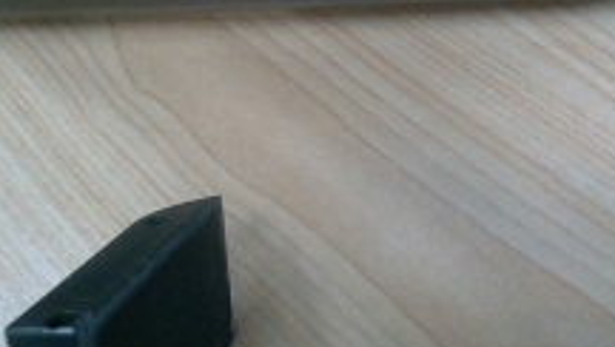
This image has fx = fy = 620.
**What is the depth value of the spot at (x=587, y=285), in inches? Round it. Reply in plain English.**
4 inches from the camera.

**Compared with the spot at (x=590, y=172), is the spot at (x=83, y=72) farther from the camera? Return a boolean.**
true

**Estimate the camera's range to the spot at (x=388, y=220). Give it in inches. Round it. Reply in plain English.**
About 4 inches.

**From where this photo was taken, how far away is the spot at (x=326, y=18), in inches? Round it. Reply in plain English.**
Close to 5 inches.

